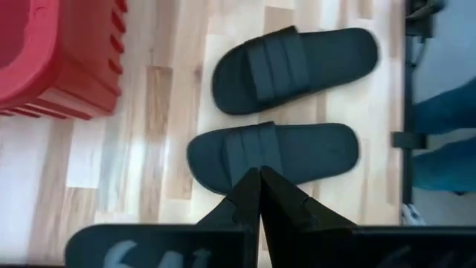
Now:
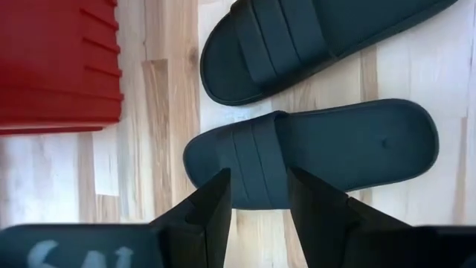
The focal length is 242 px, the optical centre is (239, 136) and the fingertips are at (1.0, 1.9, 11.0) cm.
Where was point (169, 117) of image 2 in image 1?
[168, 117]
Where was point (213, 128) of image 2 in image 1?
[211, 130]
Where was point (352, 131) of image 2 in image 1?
[314, 140]
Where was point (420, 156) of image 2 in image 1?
[349, 160]
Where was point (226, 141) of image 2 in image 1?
[234, 141]
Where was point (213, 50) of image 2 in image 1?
[223, 68]
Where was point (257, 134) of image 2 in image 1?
[262, 136]
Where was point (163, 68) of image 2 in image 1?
[168, 74]
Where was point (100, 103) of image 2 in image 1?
[104, 92]
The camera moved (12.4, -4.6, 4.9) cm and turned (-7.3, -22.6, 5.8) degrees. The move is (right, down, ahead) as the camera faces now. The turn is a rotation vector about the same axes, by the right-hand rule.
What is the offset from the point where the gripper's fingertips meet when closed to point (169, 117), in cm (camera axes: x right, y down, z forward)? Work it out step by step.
Same point in image 1: (168, 117)
Lens distortion: small
With the camera's turn undone = (168, 117) rotated by (7.3, 22.6, -5.8) degrees = (262, 89)
Shift in x = 262 - 169 = 93 px
Pixels from centre = 262 - 239 = 23 px
Depth = (focal length * move right - pixels from centre * move ahead) / shift = (242 * 12.4 - 23 * 4.9) / 93 = (3000.8 - 112.7) / 93 = 2888.1 / 93 = 31.1 cm
Right of the camera = (x - centre x) * depth / focal length = (169 - 239) * 31.1 / 242 = -9.0 cm
Down from the camera = (y - centre y) * depth / focal length = (117 - 136) * 31.1 / 242 = -2.4 cm
Offset = (right, down, depth) - fingertips = (-9.0, -2.4, 31.1) - (1.0, 1.9, 11.0) = (-10.0, -4.3, 20.1) cm
If I closed now, would that point be between the fingertips? no
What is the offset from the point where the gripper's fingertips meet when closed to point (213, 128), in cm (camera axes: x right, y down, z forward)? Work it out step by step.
Same point in image 1: (211, 130)
Lens distortion: small
With the camera's turn undone = (211, 130) rotated by (7.3, 22.6, -5.8) degrees = (306, 96)
Shift in x = 306 - 213 = 93 px
Pixels from centre = 306 - 239 = 67 px
Depth = (focal length * move right - pixels from centre * move ahead) / shift = (242 * 12.4 - 67 * 4.9) / 93 = (3000.8 - 328.3) / 93 = 2672.5 / 93 = 28.7 cm
Right of the camera = (x - centre x) * depth / focal length = (213 - 239) * 28.7 / 242 = -3.1 cm
Down from the camera = (y - centre y) * depth / focal length = (128 - 136) * 28.7 / 242 = -0.9 cm
Offset = (right, down, depth) - fingertips = (-3.1, -0.9, 28.7) - (1.0, 1.9, 11.0) = (-4.1, -2.8, 17.7) cm
If I closed now, would that point be between the fingertips? no
